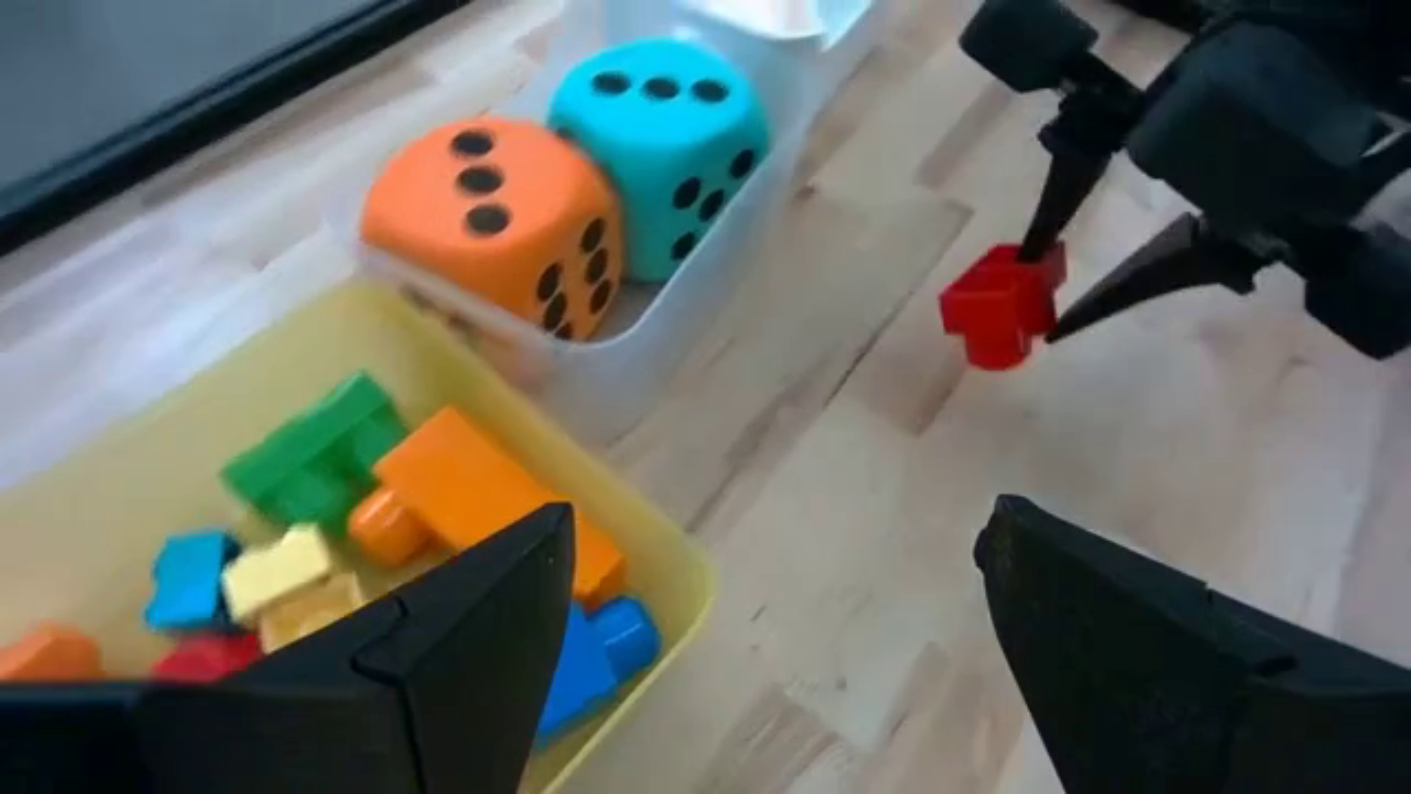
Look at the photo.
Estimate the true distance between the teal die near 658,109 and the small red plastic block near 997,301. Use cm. As the crow flies, the teal die near 658,109 to the small red plastic block near 997,301 is 16.2 cm.
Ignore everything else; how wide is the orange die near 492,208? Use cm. The orange die near 492,208 is roughly 9.9 cm across.
